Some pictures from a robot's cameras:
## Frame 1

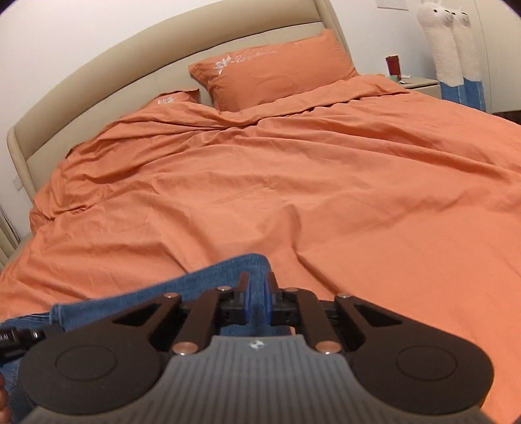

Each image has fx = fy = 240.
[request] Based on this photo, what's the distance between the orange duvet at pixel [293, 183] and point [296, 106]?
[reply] 44.0 centimetres
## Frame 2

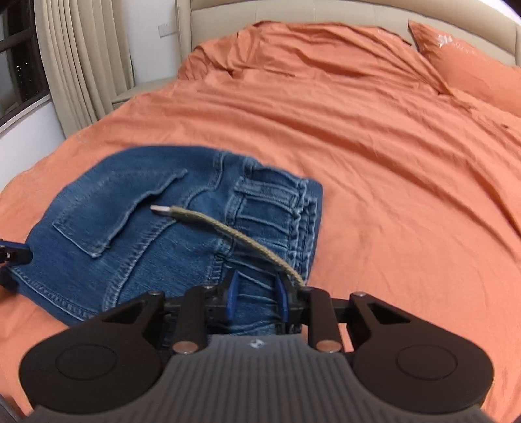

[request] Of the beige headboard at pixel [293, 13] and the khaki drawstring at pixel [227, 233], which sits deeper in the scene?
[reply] the beige headboard
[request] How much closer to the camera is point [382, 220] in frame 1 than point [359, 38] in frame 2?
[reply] 36.1 centimetres
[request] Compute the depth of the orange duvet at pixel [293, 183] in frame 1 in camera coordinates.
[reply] 34.0 centimetres
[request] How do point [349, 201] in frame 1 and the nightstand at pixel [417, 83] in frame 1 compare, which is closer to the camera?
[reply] point [349, 201] in frame 1
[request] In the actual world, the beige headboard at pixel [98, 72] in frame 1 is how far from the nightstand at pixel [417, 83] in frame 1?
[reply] 158.9 centimetres
